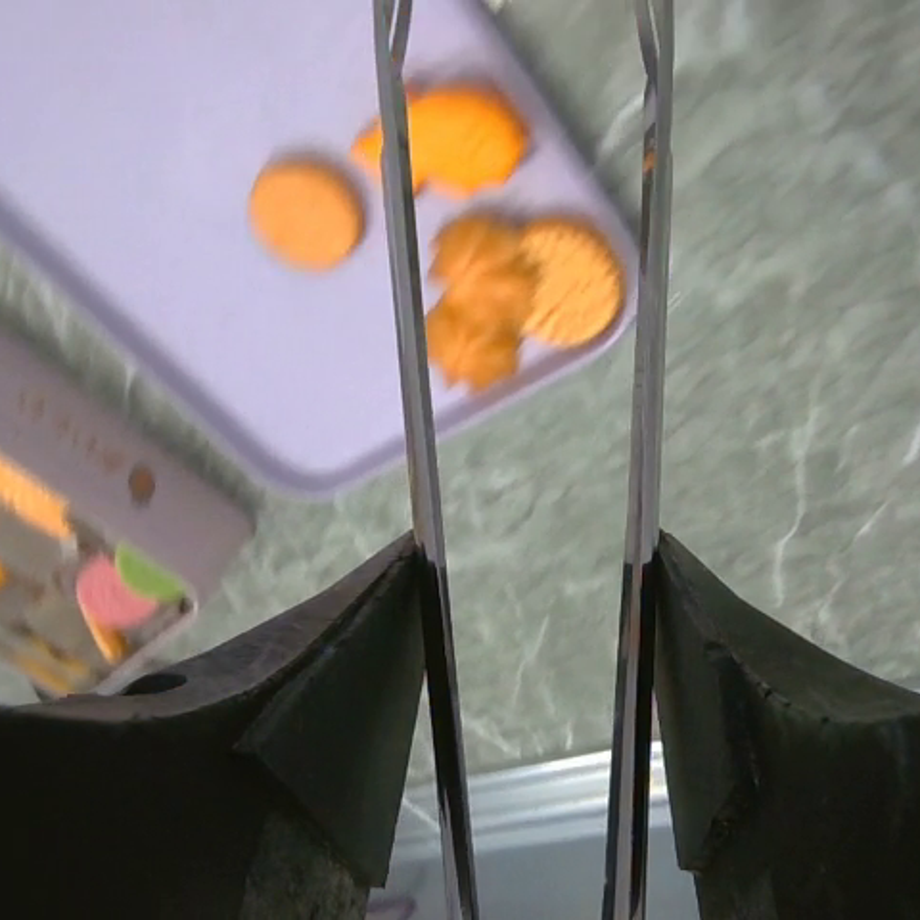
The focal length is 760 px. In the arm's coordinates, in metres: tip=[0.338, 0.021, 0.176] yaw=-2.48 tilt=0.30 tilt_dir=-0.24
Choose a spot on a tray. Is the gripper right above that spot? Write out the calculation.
Tray: pixel (110, 133)
Where the gripper would land: (633, 255)
Error right in the image ≈ -0.202 m
Error up in the image ≈ 0.034 m
Image right, in the arm's axes = (cos(yaw), sin(yaw)) = (cos(-2.48), sin(-2.48)) = (-0.789, -0.614)
Image up, in the arm's axes = (-sin(yaw), cos(yaw)) = (0.614, -0.789)
Move = error right · image right + error up · image up = -0.202 · (-0.789, -0.614) + 0.034 · (0.614, -0.789) = (0.180, 0.097) m
New position = tip + move = (0.338, 0.021) + (0.180, 0.097) = (0.518, 0.118) m
Distance to move = √(0.180² + 0.097²) = 0.204 m
Lined up (within 0.02 m)? 0.204 ≥ 0.02, so no
